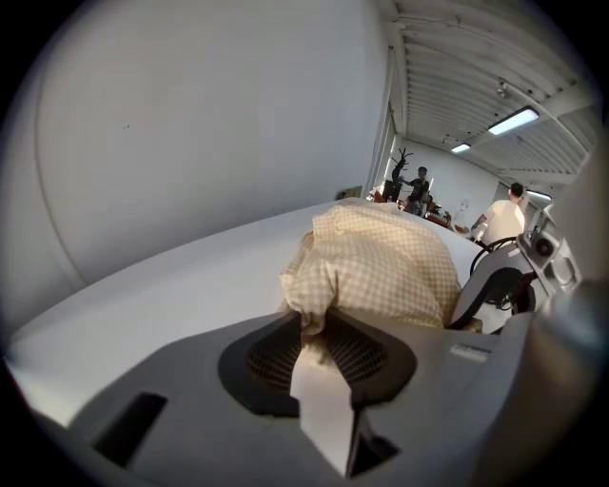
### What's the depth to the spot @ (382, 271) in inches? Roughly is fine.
The spot @ (382, 271) sits 5 inches from the camera.

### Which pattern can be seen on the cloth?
Small checks (gingham)

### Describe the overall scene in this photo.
A wide-angle wrist view shows a grey and black gripper at a bundle of pale yellow and white checked cloth on a white surface. A plain pale wall rises on the left. In the background on the right, people are in a bright room with a ribbed ceiling and strip lights.

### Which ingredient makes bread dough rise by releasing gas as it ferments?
Yeast

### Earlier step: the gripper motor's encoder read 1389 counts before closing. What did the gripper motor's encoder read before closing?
It read 1389 counts.

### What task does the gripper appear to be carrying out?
Handling a piece of fabric

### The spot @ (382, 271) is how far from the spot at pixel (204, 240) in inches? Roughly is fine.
The real-world distance between the spot at pixel (204, 240) and the spot @ (382, 271) is approximately 11 inches.

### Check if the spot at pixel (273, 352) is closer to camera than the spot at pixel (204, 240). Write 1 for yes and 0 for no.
1

